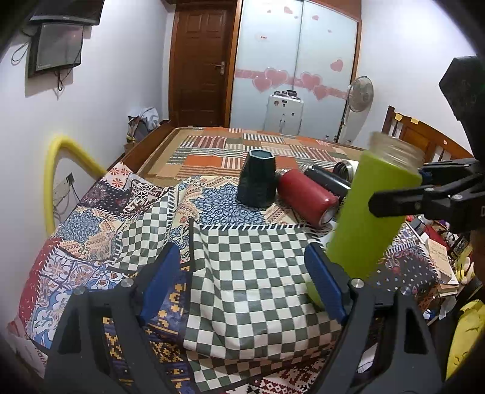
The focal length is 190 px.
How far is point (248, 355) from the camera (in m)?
0.133
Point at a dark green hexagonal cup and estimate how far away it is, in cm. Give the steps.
Position in the image: (257, 178)
Endpoints: (253, 208), (263, 150)
Apparent size = sqrt((263 - 253)^2 + (208 - 150)^2) = 59 px
Actual size ≈ 10.3 cm
Distance = focal length * actual size / apparent size = 190 * 10.3 / 59 = 33.2 cm
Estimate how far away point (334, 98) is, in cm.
192.6
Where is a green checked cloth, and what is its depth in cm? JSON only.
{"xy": [251, 272], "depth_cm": 21.7}
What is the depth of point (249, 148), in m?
1.051
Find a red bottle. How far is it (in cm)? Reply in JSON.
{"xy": [306, 196], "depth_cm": 28.4}
